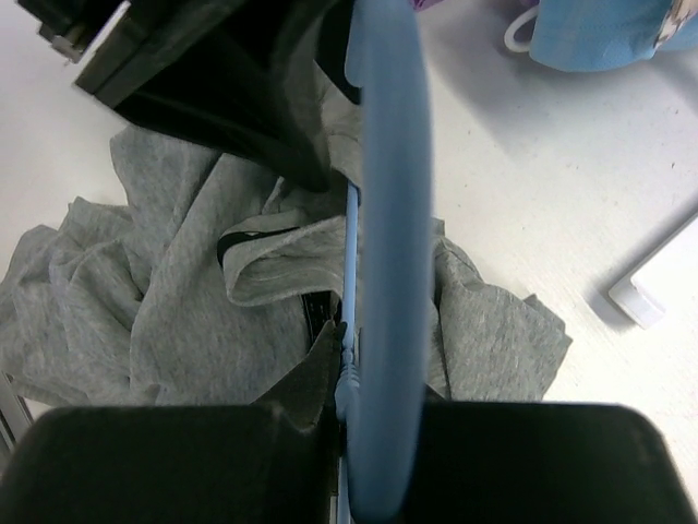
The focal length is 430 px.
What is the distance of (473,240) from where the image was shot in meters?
0.282

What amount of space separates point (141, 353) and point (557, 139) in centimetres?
30.2

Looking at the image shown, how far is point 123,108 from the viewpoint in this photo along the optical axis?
122 millimetres

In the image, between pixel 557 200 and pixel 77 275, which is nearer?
pixel 77 275

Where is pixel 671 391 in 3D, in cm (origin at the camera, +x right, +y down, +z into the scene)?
(19.5, 7.8, 26.1)

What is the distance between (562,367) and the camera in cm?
26.1

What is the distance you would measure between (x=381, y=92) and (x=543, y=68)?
340mm

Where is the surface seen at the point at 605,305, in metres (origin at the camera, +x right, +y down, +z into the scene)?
(0.163, 0.026, 0.275)

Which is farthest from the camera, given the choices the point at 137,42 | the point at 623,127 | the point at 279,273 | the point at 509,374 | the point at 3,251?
the point at 623,127

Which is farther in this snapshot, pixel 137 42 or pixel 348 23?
pixel 348 23

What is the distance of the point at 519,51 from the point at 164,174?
25.9 centimetres

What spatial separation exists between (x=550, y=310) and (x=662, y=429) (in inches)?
3.67

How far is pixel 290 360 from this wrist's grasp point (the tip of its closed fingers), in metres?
0.058

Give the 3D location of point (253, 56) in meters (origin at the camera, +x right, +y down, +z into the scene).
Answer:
(-0.023, -0.048, 0.099)

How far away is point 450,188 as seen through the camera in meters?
0.293

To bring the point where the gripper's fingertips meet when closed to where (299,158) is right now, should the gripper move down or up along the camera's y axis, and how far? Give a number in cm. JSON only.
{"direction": "up", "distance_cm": 5.8}

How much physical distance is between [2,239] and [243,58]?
0.822 feet

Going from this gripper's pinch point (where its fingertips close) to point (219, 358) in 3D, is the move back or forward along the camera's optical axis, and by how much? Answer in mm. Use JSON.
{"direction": "forward", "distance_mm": 40}

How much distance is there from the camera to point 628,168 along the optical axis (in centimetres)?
30.8

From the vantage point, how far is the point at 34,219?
0.874 ft

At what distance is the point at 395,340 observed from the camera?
0.180 ft

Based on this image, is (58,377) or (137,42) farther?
(58,377)

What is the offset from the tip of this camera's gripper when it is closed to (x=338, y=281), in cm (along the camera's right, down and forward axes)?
(-0.4, -1.7, 2.1)

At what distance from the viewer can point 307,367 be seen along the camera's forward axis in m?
0.102

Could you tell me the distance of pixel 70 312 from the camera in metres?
0.200

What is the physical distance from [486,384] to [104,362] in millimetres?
177

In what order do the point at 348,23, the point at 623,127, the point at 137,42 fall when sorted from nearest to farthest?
1. the point at 137,42
2. the point at 348,23
3. the point at 623,127
